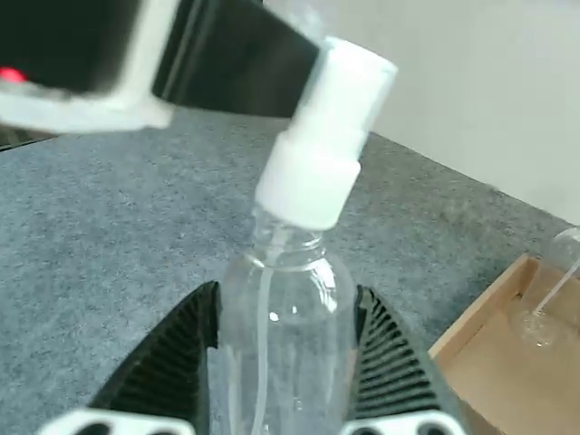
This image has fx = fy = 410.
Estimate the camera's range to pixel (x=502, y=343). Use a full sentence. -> The distance between the lens and pixel (x=502, y=343) is 307 millimetres.
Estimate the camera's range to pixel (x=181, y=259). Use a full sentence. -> The distance between the lens and pixel (x=181, y=259) is 373 millimetres.
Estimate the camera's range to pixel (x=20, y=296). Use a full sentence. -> The distance between the lens and pixel (x=20, y=296) is 335 millimetres.
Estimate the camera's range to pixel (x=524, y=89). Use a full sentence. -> The distance between the lens and pixel (x=524, y=89) is 421 millimetres.
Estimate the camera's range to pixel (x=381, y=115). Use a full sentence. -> The distance between the lens and pixel (x=381, y=115) is 571 millimetres.
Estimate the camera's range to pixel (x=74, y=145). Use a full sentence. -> The distance between the lens and pixel (x=74, y=145) is 542 millimetres.
